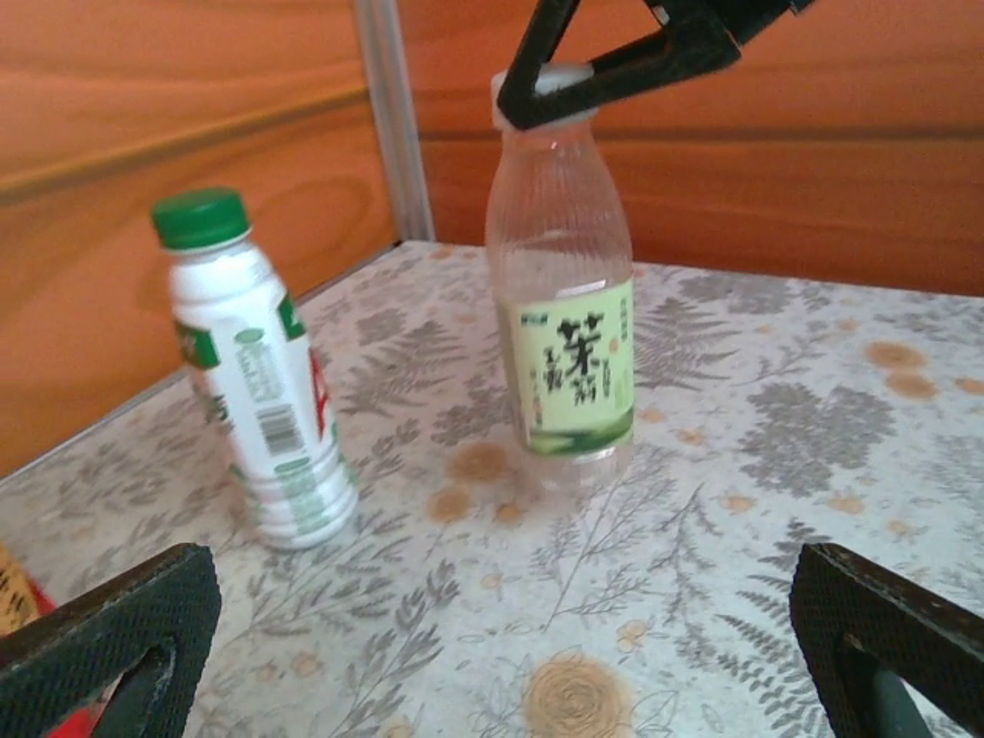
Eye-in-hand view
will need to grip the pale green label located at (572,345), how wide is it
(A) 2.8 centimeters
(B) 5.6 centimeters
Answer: B
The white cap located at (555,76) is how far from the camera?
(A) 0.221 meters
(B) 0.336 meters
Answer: A
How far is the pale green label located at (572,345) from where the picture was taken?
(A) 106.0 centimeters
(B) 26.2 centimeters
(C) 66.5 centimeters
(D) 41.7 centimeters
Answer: B
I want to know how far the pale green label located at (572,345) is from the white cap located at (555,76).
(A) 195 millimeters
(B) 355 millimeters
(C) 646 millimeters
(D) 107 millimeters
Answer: D
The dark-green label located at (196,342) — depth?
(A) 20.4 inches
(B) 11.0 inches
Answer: B
